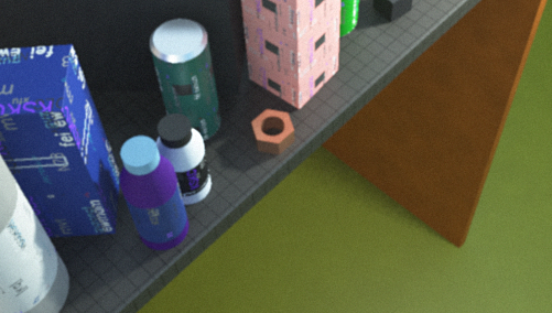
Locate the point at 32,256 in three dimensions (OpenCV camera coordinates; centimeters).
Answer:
(-19.6, 8.0, 62.0)

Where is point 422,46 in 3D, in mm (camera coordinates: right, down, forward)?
(165, -124, 873)

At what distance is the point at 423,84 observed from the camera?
1.407m

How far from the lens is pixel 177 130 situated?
682mm

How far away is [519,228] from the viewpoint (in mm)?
1728

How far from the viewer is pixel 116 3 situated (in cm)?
72.2

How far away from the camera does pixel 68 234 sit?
73.5 centimetres

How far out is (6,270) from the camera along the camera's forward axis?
0.598m

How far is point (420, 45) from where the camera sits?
0.866 meters

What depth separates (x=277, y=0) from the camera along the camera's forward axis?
27.51 inches

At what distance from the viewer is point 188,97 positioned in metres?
0.728
